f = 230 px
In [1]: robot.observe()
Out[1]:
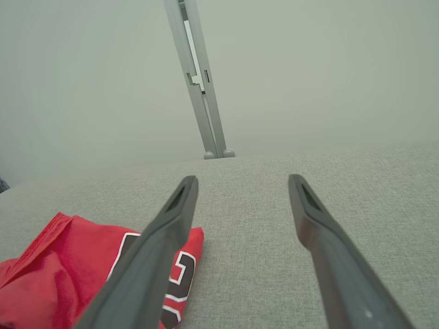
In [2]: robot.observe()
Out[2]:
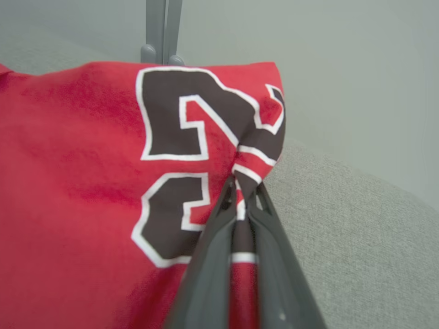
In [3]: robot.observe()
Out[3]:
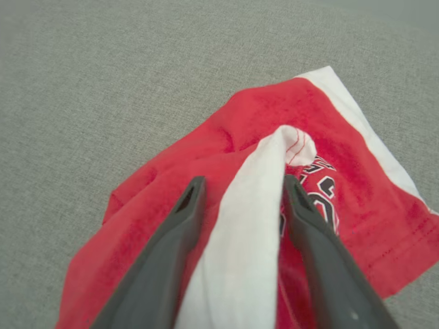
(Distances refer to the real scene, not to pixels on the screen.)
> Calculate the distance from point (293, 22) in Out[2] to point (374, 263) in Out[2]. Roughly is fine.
I'd say 43 cm.
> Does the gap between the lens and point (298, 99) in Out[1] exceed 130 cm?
nope
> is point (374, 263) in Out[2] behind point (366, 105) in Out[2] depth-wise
nope
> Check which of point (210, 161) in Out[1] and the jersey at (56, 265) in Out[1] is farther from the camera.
Point (210, 161) in Out[1], it's more distant.
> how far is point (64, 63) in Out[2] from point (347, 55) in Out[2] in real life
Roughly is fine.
Somewhere around 47 cm.
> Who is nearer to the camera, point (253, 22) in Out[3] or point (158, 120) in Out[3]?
Point (158, 120) in Out[3], by the look of it.
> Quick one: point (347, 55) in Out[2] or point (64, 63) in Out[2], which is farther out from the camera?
Point (347, 55) in Out[2], I'd say.
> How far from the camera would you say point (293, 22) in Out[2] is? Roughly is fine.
Point (293, 22) in Out[2] sits about 42 cm away.
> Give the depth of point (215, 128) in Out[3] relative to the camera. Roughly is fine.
Somewhere near 15 cm.
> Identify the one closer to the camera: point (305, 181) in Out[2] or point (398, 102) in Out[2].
The closer one is point (305, 181) in Out[2].
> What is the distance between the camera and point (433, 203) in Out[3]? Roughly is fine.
Roughly 14 cm from the viewpoint.
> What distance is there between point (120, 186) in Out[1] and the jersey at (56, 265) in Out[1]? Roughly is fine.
Just about 22 cm.
